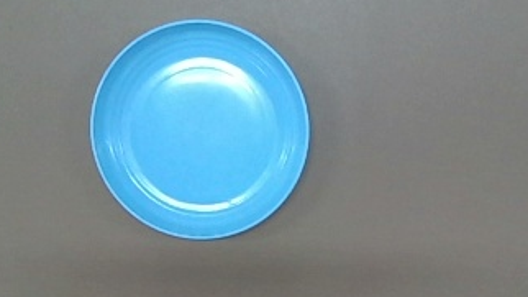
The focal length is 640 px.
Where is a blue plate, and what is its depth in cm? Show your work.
Location: (199, 128)
Edges: (122, 51), (278, 208)
Size in pixels = sqrt((278 - 122)^2 + (208 - 51)^2) = 221 px
Physical size ≈ 19.9 cm
Distance from the camera = focal length * physical size / size in pixels = 640 * 19.9 / 221 = 57.6 cm
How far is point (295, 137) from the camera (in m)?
0.584
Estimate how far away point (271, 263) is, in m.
0.620
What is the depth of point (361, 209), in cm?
61.3
